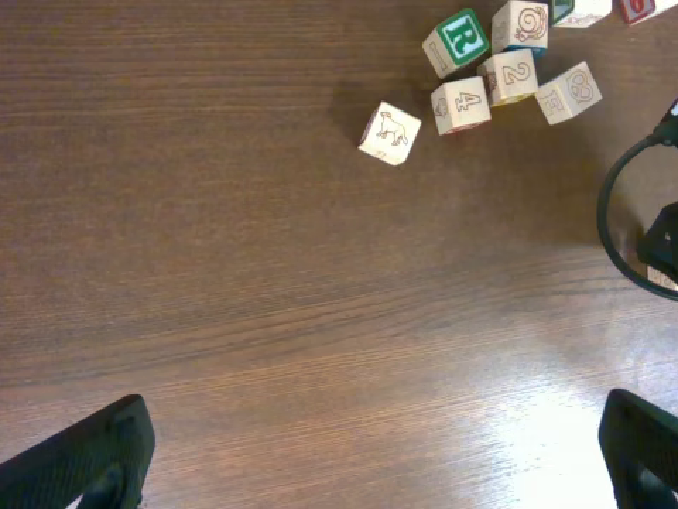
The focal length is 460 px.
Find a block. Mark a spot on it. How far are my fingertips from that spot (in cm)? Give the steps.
Where the fingertips would meet: at (375, 417), depth ≈ 9.5 cm
Block: at (455, 44), depth ≈ 30.8 cm
Ahead = object depth - fingertip depth = 30.8 - 9.5 = 21.3 cm
Right of the fingertips ≈ 5.2 cm
Down from the fingertips ≈ -17.6 cm
Total distance = √(ahead² + right² + down²) = √(21.3² + 5.2² + (-17.6)²) = 28.1 cm
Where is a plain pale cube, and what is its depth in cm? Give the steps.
Position in the image: (393, 127)
Edges: (379, 157), (401, 111)
Span in pixels = √((401 - 379)² + (157 - 111)²) = 51 px
Actual span ≈ 3.3 cm
Depth = focal length × actual span / span in pixels = 460 × 3.3 / 51 = 29.8 cm
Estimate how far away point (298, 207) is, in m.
0.324
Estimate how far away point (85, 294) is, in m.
0.299
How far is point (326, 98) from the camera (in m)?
0.323
